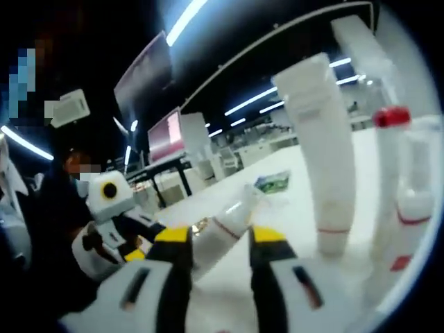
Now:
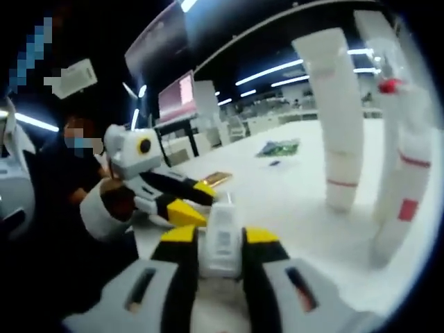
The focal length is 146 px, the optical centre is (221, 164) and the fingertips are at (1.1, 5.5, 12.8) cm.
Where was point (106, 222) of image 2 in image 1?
[96, 261]
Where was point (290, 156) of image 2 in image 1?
[282, 193]
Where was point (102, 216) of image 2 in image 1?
[92, 255]
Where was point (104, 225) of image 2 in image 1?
[95, 264]
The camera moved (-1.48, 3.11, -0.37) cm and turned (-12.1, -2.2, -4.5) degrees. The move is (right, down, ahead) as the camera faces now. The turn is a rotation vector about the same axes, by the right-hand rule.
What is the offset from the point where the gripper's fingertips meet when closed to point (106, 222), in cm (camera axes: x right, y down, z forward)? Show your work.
Same point in image 1: (96, 261)
Lens distortion: too large to triangulate
Depth by eye ≈ 18.8 cm
Right of the camera ≈ -20.9 cm
Down from the camera ≈ 10.6 cm
Offset = (right, down, depth) - fingertips = (-20.9, 10.6, 18.8) - (1.1, 5.5, 12.8) = (-22.0, 5.1, 6.0) cm
Is that point where the fingertips would close? no
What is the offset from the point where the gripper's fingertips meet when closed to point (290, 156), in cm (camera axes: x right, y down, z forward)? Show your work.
Same point in image 1: (282, 193)
Lens distortion: too large to triangulate
Depth by eye ≈ 32.8 cm
Right of the camera ≈ 16.9 cm
Down from the camera ≈ -2.0 cm
Offset = (right, down, depth) - fingertips = (16.9, -2.0, 32.8) - (1.1, 5.5, 12.8) = (15.8, -7.5, 20.0) cm
Is that point where the fingertips would close? no
